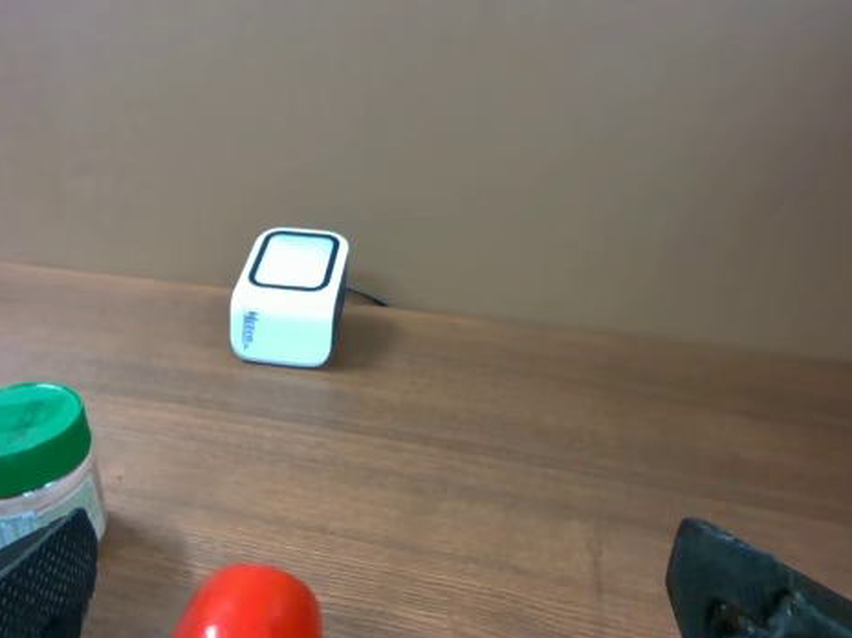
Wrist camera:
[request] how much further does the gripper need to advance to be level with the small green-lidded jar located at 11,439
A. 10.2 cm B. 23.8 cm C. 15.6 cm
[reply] C
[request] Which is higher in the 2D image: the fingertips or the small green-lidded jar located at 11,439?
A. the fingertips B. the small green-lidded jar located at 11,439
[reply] B
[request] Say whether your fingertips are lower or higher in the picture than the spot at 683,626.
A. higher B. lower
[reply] A
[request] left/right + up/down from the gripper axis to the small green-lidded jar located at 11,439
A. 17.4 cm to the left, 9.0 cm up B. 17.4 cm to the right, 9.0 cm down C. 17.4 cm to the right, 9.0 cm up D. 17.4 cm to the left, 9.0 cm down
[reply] D
